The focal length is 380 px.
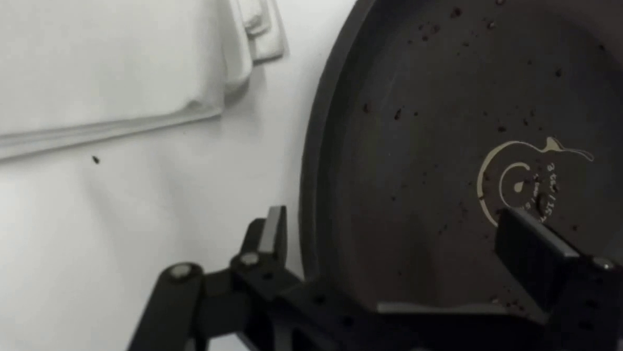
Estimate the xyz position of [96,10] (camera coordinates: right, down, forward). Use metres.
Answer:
(-0.089, -0.068, 0.161)

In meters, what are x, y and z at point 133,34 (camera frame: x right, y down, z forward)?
(-0.075, -0.059, 0.163)

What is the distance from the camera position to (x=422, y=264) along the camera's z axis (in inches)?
8.50

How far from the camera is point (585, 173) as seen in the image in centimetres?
24.4

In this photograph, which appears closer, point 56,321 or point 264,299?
point 264,299

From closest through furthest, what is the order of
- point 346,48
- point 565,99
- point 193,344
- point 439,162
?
1. point 193,344
2. point 346,48
3. point 439,162
4. point 565,99

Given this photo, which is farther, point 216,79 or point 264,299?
point 216,79

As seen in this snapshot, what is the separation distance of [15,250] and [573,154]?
309mm

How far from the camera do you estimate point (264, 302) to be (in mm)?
101

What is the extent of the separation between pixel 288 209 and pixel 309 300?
4.53 inches

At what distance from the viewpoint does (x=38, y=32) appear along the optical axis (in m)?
0.157

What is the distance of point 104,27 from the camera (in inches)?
6.37

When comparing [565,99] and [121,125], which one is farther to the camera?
[565,99]

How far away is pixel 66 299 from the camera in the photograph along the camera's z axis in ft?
0.586

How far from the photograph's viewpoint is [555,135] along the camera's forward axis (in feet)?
0.778

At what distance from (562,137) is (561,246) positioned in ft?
0.459

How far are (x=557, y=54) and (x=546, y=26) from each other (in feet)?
0.062

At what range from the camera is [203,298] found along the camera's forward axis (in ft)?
0.330

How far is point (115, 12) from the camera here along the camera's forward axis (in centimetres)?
16.3

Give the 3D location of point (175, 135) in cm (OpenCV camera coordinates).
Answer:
(-6.6, -1.9, 18.7)

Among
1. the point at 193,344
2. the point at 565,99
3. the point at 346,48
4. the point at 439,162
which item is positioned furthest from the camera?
the point at 565,99

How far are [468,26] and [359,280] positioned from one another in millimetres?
153

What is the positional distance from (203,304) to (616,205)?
27.5cm
